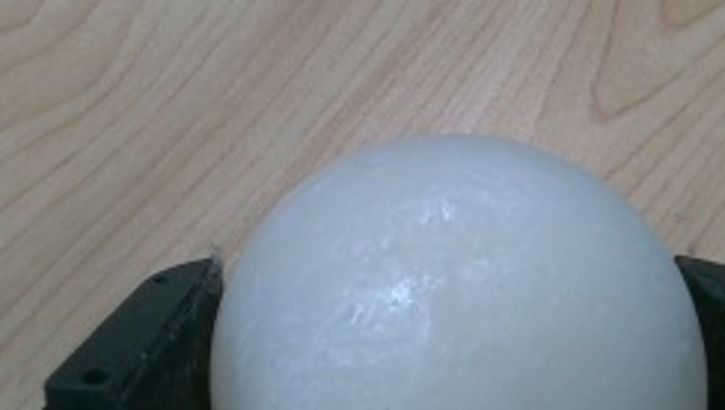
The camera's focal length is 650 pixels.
camera proximity the surface at (x=557, y=283) vs the surface at (x=31, y=245) - The surface at (x=557, y=283)
camera proximity the surface at (x=655, y=307) vs the surface at (x=408, y=120) - The surface at (x=655, y=307)
camera proximity the surface at (x=25, y=167) vs the surface at (x=135, y=396) - The surface at (x=135, y=396)
depth reading for the surface at (x=126, y=274) - 122 mm
